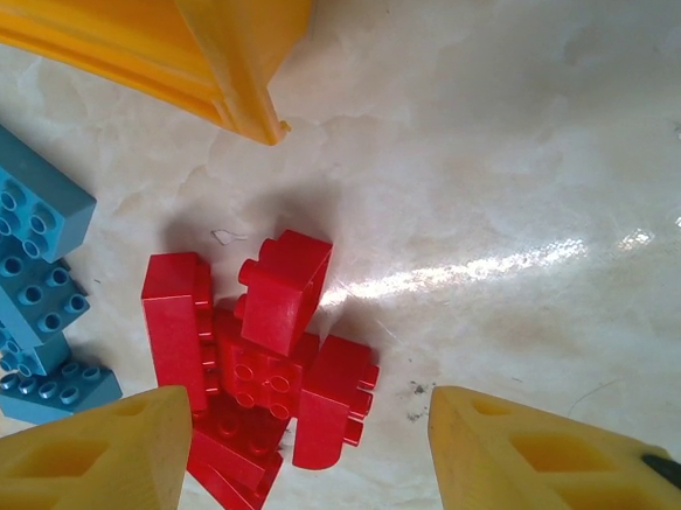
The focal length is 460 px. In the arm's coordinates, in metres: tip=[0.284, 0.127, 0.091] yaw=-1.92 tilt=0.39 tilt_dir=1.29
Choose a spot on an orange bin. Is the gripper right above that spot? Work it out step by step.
Orange bin: at (75, 8)
Going straight down, the gripper lands at: (397, 235)
Offset right in the image ≈ -0.079 m
Offset up in the image ≈ 0.073 m
Image right, in the arm's axes = (cos(yaw), sin(yaw)) = (cos(-1.92), sin(-1.92)) = (-0.342, -0.940)
Image up, in the arm's axes = (-sin(yaw), cos(yaw)) = (0.940, -0.342)
Move = offset right · image right + offset up · image up = -0.079 · (-0.342, -0.940) + 0.073 · (0.940, -0.342) = (0.096, 0.049) m
Goal = tip + move = (0.284, 0.127) + (0.096, 0.049) = (0.380, 0.176) m
Length of the move = √(0.096² + 0.049²) = 0.108 m
Lined up (within 0.02 m)? 0.108 ≥ 0.02, so no
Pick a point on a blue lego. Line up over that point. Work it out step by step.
Blue lego: at (7, 182)
Going straight down, the gripper lands at: (397, 235)
Offset right in the image ≈ -0.161 m
Offset up in the image ≈ 0.006 m
Image right, in the arm's axes = (cos(yaw), sin(yaw)) = (cos(-1.92), sin(-1.92)) = (-0.342, -0.940)
Image up, in the arm's axes = (-sin(yaw), cos(yaw)) = (0.940, -0.342)
Move = offset right · image right + offset up · image up = -0.161 · (-0.342, -0.940) + 0.006 · (0.940, -0.342) = (0.061, 0.149) m
Goal = tip + move = (0.284, 0.127) + (0.061, 0.149) = (0.345, 0.276) m
Length of the move = √(0.061² + 0.149²) = 0.161 m
Lined up before the move (within 0.02 m)? 0.161 ≥ 0.02, so no
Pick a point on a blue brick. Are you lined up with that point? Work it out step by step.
Blue brick: at (33, 294)
Going straight down, the gripper lands at: (397, 235)
Offset right in the image ≈ -0.165 m
Offset up in the image ≈ -0.050 m
Image right, in the arm's axes = (cos(yaw), sin(yaw)) = (cos(-1.92), sin(-1.92)) = (-0.342, -0.940)
Image up, in the arm's axes = (-sin(yaw), cos(yaw)) = (0.940, -0.342)
Move = offset right · image right + offset up · image up = -0.165 · (-0.342, -0.940) + (-0.050) · (0.940, -0.342) = (0.009, 0.172) m
Goal = tip + move = (0.284, 0.127) + (0.009, 0.172) = (0.293, 0.299) m
Length of the move = √(0.009² + 0.172²) = 0.172 m
Lined up (within 0.02 m)? 0.172 ≥ 0.02, so no
